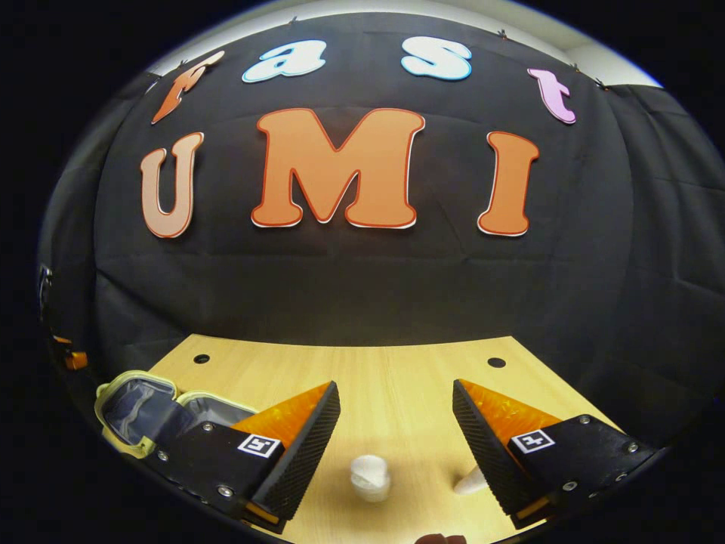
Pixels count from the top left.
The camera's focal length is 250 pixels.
What's the depth to the spot at pixel 491,289 (millimetres)? -> 583mm.
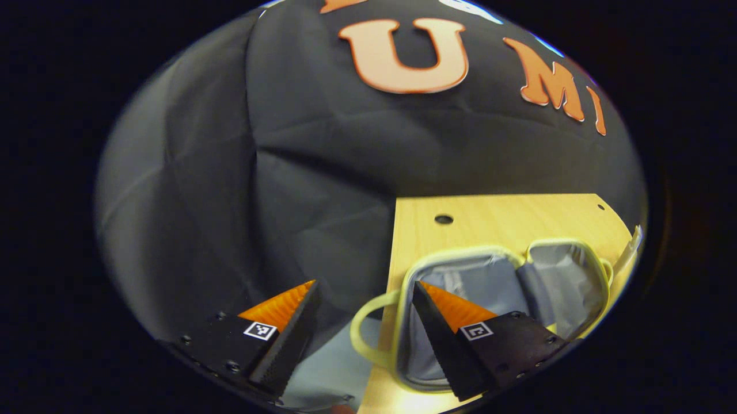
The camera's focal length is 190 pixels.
What's the depth to the spot at pixel 350,73 (millimetres)? -> 334mm.
